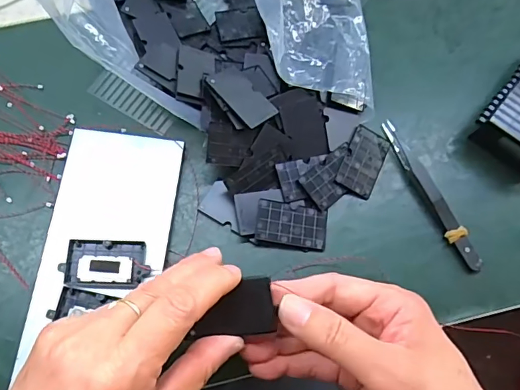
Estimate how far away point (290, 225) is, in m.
0.303
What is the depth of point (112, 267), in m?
0.289
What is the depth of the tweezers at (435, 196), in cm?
31.3
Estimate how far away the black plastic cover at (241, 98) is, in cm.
31.2
